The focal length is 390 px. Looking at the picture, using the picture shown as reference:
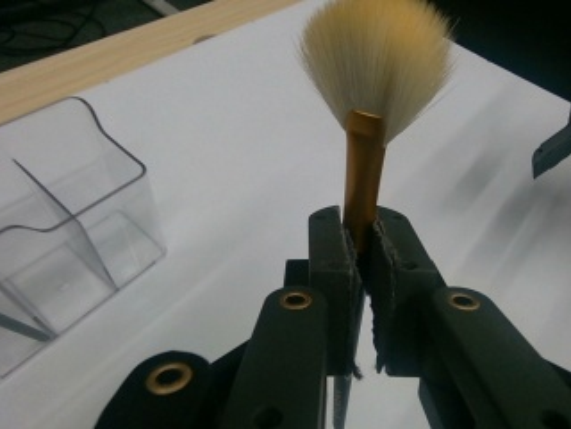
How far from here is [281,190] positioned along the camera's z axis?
332 mm

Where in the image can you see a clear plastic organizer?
(40, 233)

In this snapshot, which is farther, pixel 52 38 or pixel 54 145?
pixel 52 38

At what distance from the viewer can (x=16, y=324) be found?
21.1 centimetres

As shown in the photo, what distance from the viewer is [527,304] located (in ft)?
0.955

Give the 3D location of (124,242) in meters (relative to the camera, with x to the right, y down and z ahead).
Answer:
(-0.094, 0.016, 0.237)

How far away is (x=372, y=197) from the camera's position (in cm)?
9.5

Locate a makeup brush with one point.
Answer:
[377, 81]

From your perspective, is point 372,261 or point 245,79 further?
point 245,79

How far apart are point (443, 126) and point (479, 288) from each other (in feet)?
0.636

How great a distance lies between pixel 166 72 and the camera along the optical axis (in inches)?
16.08

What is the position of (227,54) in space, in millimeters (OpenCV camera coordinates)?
(-64, -178, 439)

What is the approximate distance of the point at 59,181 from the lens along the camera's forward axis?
0.243 metres

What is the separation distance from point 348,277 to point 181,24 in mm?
516

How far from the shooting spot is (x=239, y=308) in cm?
26.8

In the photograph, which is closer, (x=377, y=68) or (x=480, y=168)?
(x=377, y=68)

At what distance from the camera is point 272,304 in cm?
7.2

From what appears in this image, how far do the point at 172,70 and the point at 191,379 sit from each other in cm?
40.7

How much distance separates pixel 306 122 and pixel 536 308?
262 millimetres
